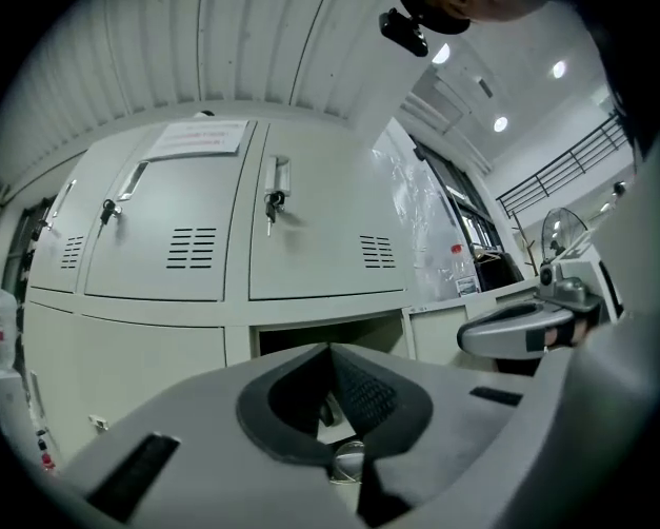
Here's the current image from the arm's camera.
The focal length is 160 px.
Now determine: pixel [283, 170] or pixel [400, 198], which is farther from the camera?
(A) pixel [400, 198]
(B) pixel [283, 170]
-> A
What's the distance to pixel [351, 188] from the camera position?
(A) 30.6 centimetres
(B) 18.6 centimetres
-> A
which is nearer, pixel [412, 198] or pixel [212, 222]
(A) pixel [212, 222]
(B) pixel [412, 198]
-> A
